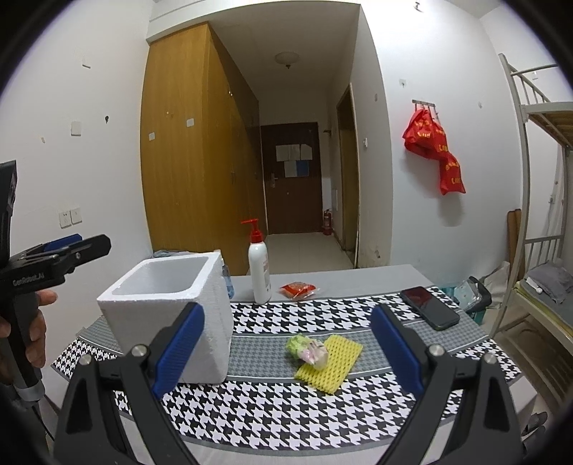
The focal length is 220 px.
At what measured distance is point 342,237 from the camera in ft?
10.119

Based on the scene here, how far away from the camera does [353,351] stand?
0.321 metres

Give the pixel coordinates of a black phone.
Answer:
(430, 307)

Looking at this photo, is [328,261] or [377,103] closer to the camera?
[377,103]

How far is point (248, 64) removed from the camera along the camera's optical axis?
2067mm

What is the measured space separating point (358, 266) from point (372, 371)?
7.029 feet

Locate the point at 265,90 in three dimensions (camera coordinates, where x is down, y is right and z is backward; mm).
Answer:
(-2603, -362, -3052)

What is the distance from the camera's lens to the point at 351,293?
1.745ft

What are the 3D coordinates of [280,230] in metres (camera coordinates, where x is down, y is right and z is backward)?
(-0.257, -0.127, -4.178)

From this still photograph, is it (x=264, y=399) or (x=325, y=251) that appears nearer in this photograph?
(x=264, y=399)

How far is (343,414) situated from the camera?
0.219 meters

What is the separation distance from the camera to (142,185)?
1469 millimetres

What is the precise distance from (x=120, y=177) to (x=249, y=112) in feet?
7.381

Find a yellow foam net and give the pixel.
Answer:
[331,363]

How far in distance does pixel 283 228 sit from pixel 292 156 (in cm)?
137.0

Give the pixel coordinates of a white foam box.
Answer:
[172,315]

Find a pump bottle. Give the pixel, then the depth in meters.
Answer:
[260, 268], 0.494 meters

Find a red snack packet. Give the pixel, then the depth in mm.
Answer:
[298,289], 530 mm

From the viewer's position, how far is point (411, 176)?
4.110 ft

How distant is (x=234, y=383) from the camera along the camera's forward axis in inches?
11.26

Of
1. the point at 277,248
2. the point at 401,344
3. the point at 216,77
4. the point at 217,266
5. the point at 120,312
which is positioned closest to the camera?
the point at 401,344

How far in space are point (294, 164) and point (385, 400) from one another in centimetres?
395.9
